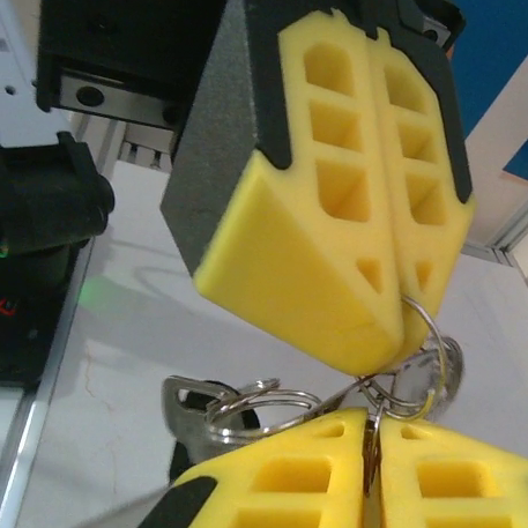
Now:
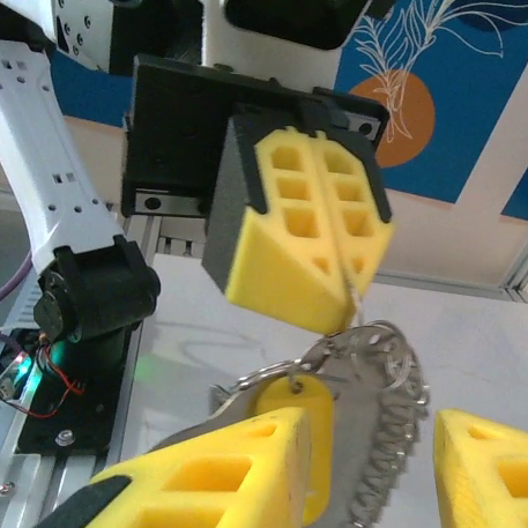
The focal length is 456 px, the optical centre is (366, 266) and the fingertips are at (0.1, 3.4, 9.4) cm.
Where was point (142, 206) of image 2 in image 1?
[72, 97]
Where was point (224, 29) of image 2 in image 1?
out of view
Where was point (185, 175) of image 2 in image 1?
[147, 59]
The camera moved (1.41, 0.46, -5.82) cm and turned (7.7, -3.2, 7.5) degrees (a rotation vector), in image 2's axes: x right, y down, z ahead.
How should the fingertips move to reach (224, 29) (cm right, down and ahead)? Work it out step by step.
Same point in image 1: out of view, so can't triangulate
Depth ≈ 15.0 cm
Right of the camera = (x - centre x) * depth / focal length = (224 - 366) * 15.0 / 456 = -4.7 cm
Down from the camera = (y - centre y) * depth / focal length = (29 - 266) * 15.0 / 456 = -7.8 cm
Offset = (right, down, depth) - fingertips = (-4.7, -7.8, 15.0) - (0.1, 3.4, 9.4) = (-4.8, -11.2, 5.6) cm
Between the fingers? no
